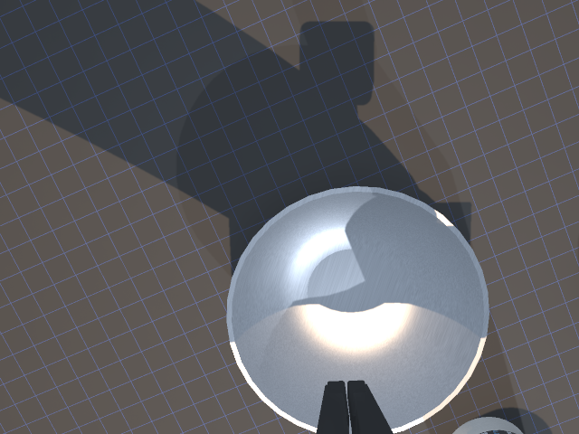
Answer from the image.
Q1. What's the distance from my viewpoint to the bowl seen at (x=358, y=306)?
[1] 0.27 m [2] 1.03 m [3] 0.53 m [4] 0.14 m
A1. 1

Q2. What's the distance from my viewpoint to the point at (x=97, y=396)?
[1] 1.16 m [2] 0.59 m [3] 0.30 m
A2. 3

Q3. What's the distance from my viewpoint to the point at (x=331, y=337)?
[1] 0.28 m [2] 0.10 m [3] 0.20 m [4] 0.14 m
A3. 1

Q4. What's the distance from my viewpoint to the point at (x=403, y=144)?
[1] 0.26 m [2] 0.14 m
A4. 1

Q5. What's the distance from my viewpoint to the point at (x=224, y=187)?
[1] 0.27 m [2] 0.13 m
A5. 1

Q6. What's the distance from my viewpoint to the point at (x=249, y=391)?
[1] 0.61 m [2] 0.29 m
A6. 2

Q7. From the bowl seen at (x=358, y=306), how far is the point at (x=331, y=337)?
[1] 0.03 m [2] 0.06 m
A7. 1

